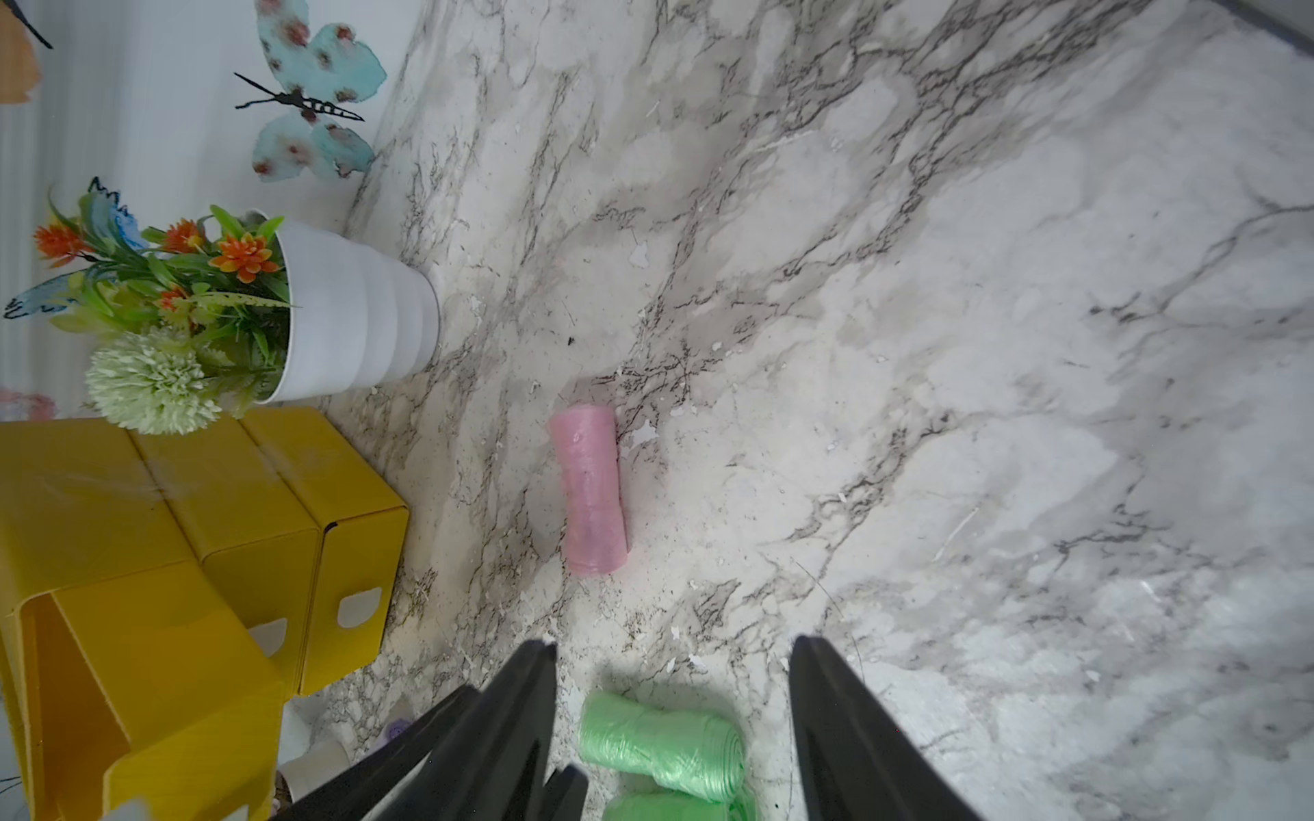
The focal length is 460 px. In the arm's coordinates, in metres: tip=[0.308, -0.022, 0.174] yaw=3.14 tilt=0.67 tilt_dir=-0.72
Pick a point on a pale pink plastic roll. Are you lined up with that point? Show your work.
Pale pink plastic roll: at (582, 429)
Spot straight below the gripper: (831, 499)
Gap right in the picture ≈ -0.146 m
Gap up in the picture ≈ 0.030 m
Picture right, in the arm's axes = (cos(yaw), sin(yaw)) = (cos(3.14), sin(3.14)) = (-1.000, 0.002)
Picture up, in the arm's axes = (-sin(yaw), cos(yaw)) = (-0.002, -1.000)
Move = gap right × picture right + gap up × picture up = -0.146 × (-1.000, 0.002) + 0.030 × (-0.002, -1.000) = (0.146, -0.030) m
Goal = tip + move = (0.308, -0.022) + (0.146, -0.030) = (0.454, -0.052) m
Distance to move = √(0.146² + (-0.030)²) = 0.149 m
Lined up (within 0.02 m)? 0.149 ≥ 0.02, so no
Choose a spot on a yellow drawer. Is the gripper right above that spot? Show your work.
Yellow drawer: at (358, 511)
Spot straight below the gripper: (831, 499)
Gap right in the picture ≈ -0.396 m
Gap up in the picture ≈ -0.050 m
Picture right, in the arm's axes = (cos(yaw), sin(yaw)) = (cos(3.14), sin(3.14)) = (-1.000, 0.002)
Picture up, in the arm's axes = (-sin(yaw), cos(yaw)) = (-0.002, -1.000)
Move = gap right × picture right + gap up × picture up = -0.396 × (-1.000, 0.002) + (-0.050) × (-0.002, -1.000) = (0.396, 0.049) m
Goal = tip + move = (0.308, -0.022) + (0.396, 0.049) = (0.704, 0.027) m
Distance to move = √(0.396² + 0.049²) = 0.399 m
Lined up (within 0.02 m)? 0.399 ≥ 0.02, so no
